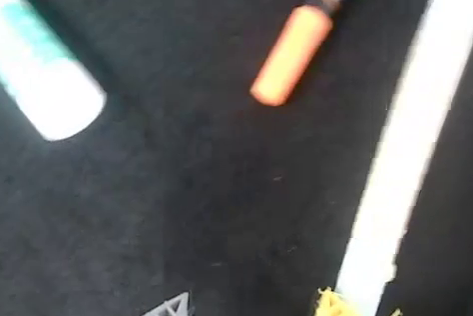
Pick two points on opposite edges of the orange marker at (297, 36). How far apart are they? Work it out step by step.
Real size ≈ 1.1 cm
Edge pixels: (284, 28), (317, 48)
Size in pixels = √((317 - 284)² + (48 - 28)²) = 39 px
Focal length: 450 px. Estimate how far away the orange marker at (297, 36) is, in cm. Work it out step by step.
Distance from the camera = focal length · real size / size in pixels = 450 · 1.1 / 39 = 12.7 cm
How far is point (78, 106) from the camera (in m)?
0.131
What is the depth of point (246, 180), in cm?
13.7
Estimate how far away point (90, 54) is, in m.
0.144
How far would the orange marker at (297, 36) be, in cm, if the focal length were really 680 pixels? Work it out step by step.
Distance from the camera = focal length · real size / size in pixels = 680 · 1.1 / 39 = 19.2 cm
